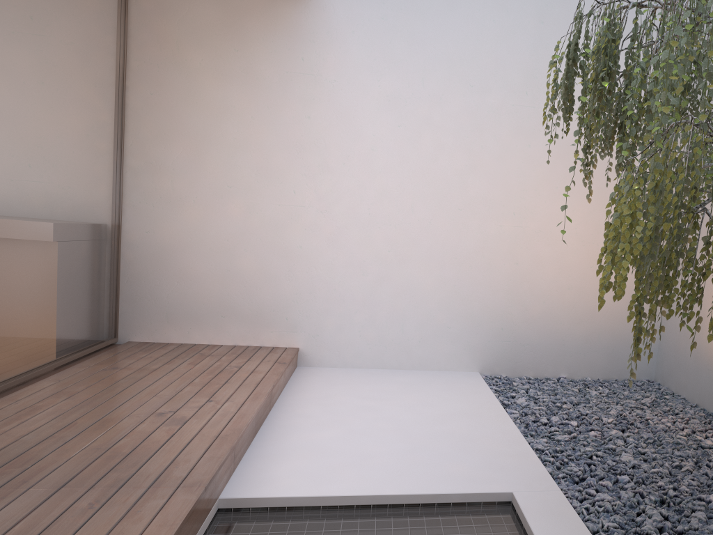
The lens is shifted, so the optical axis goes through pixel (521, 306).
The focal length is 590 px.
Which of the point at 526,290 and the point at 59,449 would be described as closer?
the point at 59,449

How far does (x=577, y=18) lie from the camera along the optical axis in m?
2.40

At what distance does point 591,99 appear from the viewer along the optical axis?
86.7 inches

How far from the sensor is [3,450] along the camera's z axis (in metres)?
2.05

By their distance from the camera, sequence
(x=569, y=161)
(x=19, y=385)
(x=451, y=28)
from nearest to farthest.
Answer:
(x=19, y=385)
(x=451, y=28)
(x=569, y=161)

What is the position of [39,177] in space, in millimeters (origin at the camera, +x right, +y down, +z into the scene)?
(-2367, -631, 2860)

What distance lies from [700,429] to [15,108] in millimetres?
3897

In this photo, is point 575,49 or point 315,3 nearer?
point 575,49

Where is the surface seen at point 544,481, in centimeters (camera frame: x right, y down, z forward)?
(12, 75, 254)

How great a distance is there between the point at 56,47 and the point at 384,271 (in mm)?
2142

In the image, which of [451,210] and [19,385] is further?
[451,210]

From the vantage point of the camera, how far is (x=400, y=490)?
7.61 ft

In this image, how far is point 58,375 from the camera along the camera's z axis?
3.00 m

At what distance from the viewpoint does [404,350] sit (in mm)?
4331

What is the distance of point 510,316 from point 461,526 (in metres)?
2.43

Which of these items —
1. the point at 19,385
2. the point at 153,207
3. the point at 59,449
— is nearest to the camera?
the point at 59,449

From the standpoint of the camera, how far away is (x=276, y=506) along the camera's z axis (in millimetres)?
2182

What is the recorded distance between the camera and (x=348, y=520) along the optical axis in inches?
84.5

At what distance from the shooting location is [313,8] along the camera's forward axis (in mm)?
3888

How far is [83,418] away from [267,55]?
8.41 ft

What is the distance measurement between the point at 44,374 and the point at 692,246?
130 inches

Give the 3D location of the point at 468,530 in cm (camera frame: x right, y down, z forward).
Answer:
(-18, 82, 215)

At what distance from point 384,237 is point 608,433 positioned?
6.92 ft
